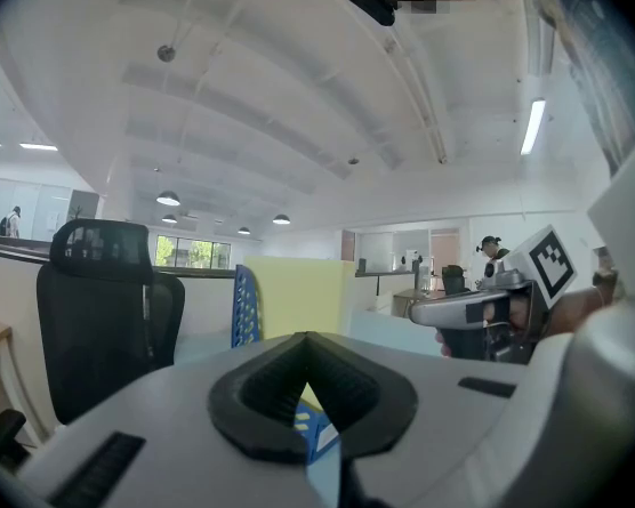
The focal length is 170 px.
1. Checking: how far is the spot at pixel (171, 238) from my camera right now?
About 444.3 centimeters.
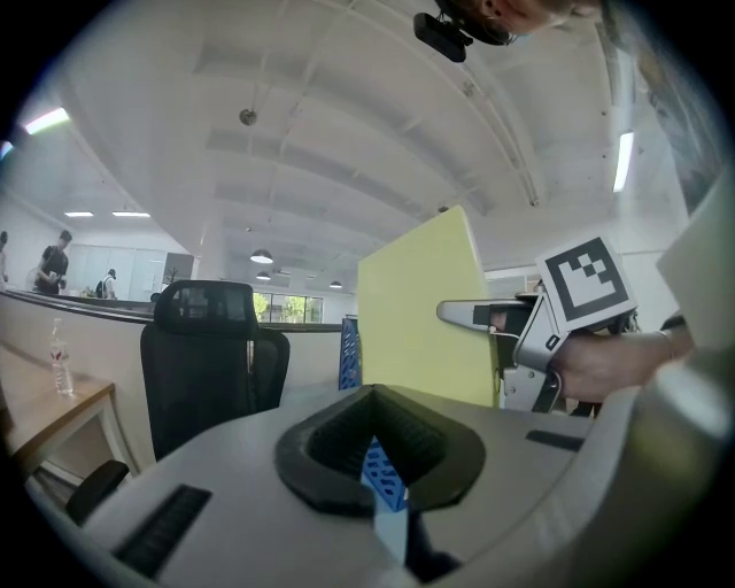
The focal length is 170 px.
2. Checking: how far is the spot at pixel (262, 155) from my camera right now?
About 226.6 centimeters.
